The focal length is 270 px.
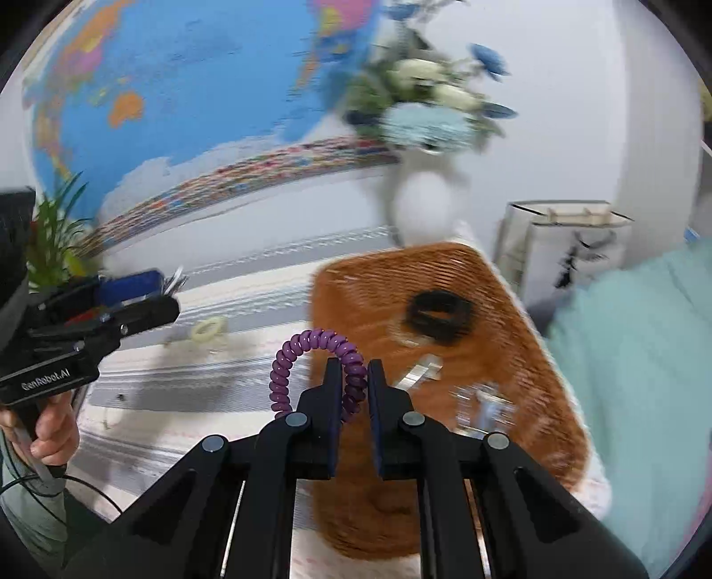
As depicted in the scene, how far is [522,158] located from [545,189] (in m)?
0.093

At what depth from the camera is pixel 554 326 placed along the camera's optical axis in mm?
261

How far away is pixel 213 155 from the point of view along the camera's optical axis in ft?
1.202

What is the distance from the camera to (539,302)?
1.523 ft

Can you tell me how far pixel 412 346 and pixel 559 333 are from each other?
0.586ft

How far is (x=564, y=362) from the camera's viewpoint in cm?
22.9

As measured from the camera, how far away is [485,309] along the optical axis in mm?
260

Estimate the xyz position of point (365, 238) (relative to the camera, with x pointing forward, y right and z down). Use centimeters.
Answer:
(45.8, 1.7, -9.8)

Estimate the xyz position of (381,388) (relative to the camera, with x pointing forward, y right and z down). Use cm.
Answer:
(9.8, 1.0, 3.4)

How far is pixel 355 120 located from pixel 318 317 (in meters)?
0.272

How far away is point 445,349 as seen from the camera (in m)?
0.262

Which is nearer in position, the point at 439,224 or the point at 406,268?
the point at 406,268

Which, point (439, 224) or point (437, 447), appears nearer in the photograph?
point (437, 447)

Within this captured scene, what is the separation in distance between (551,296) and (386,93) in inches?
19.57

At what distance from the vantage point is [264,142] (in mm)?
367

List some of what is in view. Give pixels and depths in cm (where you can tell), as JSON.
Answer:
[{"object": "pale yellow tie", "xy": [206, 329]}, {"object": "purple coil hair tie", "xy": [311, 369]}, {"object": "wicker basket", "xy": [511, 356], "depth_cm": 21.3}, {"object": "striped cloth", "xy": [177, 392], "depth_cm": 28.9}]

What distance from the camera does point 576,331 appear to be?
23.4cm

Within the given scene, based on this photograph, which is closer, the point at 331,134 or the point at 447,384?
the point at 447,384
